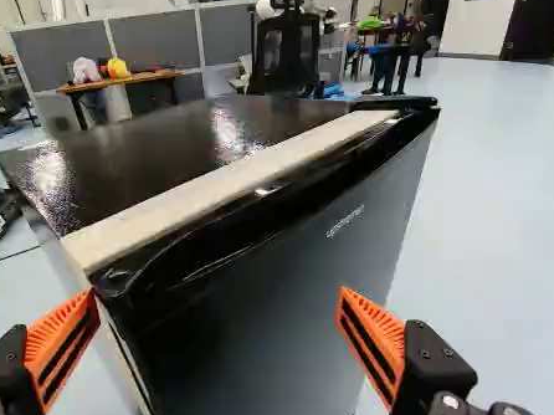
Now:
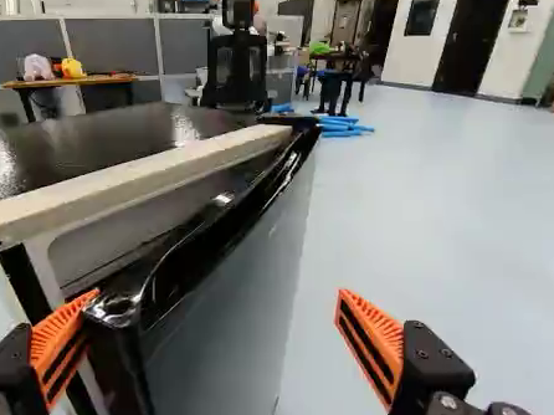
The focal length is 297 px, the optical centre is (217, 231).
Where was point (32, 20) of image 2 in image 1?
[78, 24]
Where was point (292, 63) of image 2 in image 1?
[341, 41]
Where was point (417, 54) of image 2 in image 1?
[482, 19]
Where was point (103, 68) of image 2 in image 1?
[147, 66]
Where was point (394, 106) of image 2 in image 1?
[457, 79]
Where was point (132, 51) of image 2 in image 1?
[173, 45]
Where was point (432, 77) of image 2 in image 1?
[501, 45]
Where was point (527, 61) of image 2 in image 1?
out of view
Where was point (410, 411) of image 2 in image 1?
on the gripper
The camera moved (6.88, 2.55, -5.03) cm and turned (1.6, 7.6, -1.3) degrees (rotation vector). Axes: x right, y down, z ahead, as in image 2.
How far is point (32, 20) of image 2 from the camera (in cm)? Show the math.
In image 1: (78, 24)
Lens distortion: small
With the camera's turn undone = (78, 24) rotated by (-1.6, -7.6, 1.3) degrees = (35, 18)
Shift in x = 35 - 32 = 3 px, too small to triangulate
Depth ≈ 242.3 cm
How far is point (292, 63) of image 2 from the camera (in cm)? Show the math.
In image 1: (341, 41)
Lens distortion: small
With the camera's turn undone = (341, 41) rotated by (-1.6, -7.6, 1.3) degrees = (299, 63)
Shift in x = 299 - 292 = 7 px, too small to triangulate
Depth ≈ 352.6 cm
